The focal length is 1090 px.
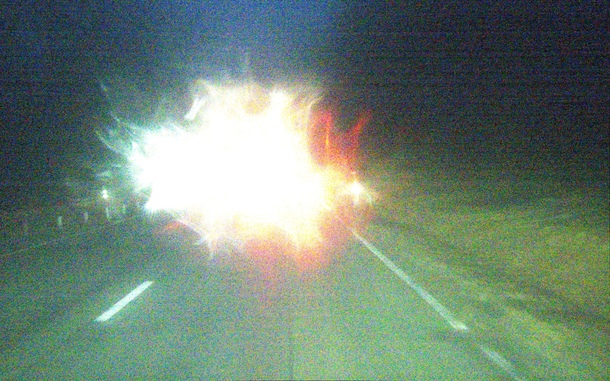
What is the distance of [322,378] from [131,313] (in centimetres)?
442

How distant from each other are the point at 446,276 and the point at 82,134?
33273mm

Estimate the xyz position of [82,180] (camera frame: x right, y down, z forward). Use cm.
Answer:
(-932, -27, 4594)

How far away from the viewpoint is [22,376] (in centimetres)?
840

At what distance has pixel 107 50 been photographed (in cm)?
6040

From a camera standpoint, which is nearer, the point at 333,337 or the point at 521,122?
the point at 333,337

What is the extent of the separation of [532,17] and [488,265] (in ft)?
38.1

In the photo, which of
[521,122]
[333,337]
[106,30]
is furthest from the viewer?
[106,30]

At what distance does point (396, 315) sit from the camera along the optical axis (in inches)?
461

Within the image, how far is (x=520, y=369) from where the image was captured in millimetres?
8437

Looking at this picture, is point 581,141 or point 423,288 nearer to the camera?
point 423,288

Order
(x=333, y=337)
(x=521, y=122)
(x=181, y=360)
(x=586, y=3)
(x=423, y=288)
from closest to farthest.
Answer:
(x=181, y=360) < (x=333, y=337) < (x=423, y=288) < (x=586, y=3) < (x=521, y=122)

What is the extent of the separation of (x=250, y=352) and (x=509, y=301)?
3.50 metres

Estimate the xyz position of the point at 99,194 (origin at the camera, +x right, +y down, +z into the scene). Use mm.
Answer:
(-7253, 266, 38835)

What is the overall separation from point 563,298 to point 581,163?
13.0 metres

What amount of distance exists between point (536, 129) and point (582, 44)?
9.29 meters

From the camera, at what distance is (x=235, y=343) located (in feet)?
32.1

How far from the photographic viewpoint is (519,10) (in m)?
26.7

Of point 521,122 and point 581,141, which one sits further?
point 521,122

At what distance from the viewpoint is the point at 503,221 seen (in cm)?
2100

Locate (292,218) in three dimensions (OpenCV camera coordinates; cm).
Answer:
(-33, 102, 3460)

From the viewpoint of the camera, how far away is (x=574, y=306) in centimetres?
1166

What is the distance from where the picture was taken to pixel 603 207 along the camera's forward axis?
2019cm
